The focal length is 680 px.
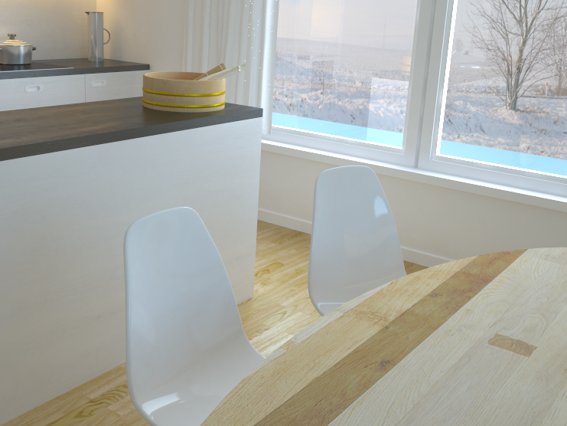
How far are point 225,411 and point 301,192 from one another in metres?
3.21

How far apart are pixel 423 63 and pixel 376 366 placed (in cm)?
272

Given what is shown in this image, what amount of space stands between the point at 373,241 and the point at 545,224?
155 cm

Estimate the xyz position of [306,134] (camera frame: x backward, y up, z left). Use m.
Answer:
(-4.35, 0.51, -0.15)

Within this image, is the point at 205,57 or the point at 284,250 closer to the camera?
the point at 284,250

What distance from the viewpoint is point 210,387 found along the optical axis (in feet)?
5.81

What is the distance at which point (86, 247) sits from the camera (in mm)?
2429

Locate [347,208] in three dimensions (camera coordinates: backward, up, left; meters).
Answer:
(-2.33, 0.02, -0.22)

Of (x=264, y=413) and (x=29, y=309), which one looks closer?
(x=264, y=413)

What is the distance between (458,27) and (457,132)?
0.57 metres

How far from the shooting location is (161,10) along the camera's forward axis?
473 centimetres

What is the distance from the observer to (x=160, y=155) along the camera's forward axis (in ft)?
8.67

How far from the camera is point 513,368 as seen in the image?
1422 millimetres

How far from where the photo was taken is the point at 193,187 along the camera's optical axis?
112 inches

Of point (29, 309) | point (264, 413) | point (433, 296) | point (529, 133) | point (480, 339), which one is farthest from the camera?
point (529, 133)

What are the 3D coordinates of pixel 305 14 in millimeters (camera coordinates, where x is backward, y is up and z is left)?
(-4177, 1239, -139)

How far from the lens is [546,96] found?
349 cm

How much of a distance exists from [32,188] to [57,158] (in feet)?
0.43

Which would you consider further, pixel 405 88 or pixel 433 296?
pixel 405 88

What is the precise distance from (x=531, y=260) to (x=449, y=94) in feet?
6.29

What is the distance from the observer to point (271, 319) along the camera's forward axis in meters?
3.19

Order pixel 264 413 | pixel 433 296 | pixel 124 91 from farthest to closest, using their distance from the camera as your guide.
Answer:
1. pixel 124 91
2. pixel 433 296
3. pixel 264 413

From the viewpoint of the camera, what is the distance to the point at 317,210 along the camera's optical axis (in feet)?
7.29
